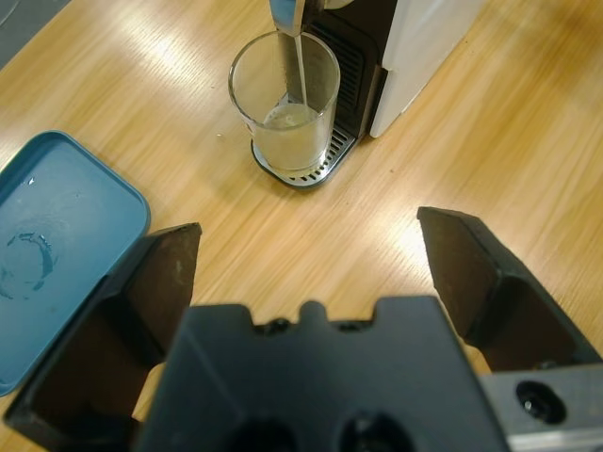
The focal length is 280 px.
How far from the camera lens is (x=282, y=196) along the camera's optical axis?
0.28 m

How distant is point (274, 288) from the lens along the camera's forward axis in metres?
0.27

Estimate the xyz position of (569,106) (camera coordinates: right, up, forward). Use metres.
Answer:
(0.275, 0.144, 0.286)

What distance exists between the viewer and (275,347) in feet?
0.16

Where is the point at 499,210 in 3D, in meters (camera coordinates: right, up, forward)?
(0.186, 0.033, 0.270)

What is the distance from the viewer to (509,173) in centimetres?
27.6

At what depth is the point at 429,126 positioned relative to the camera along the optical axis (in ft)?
0.94

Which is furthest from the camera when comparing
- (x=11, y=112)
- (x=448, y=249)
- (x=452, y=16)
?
(x=11, y=112)

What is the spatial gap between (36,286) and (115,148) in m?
0.16

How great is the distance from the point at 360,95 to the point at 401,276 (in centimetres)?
15.9

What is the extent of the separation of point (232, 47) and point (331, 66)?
190 mm

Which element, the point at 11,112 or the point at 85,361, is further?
the point at 11,112

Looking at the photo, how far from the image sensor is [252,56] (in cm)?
18.6

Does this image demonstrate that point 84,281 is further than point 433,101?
No

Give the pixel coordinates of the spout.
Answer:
[287, 12]

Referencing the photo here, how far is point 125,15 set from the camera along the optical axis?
0.32 m

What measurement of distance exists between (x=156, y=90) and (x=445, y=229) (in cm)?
33.8

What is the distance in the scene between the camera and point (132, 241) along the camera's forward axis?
26.9 cm
